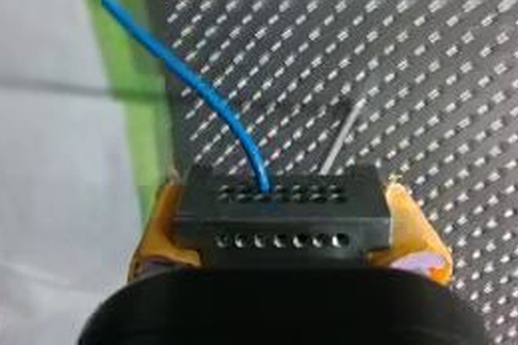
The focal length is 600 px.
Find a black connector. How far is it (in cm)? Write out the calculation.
Pixel: (281, 206)
Edges: (176, 216), (389, 216)
Size in the image = 389 - 176 = 213 px
Real size ≈ 3.9 cm
Distance = focal length * real size / size in the image = 600 * 3.9 / 213 = 11.0 cm
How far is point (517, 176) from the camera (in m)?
0.411
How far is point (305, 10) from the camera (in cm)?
40.8
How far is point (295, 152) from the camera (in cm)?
46.1
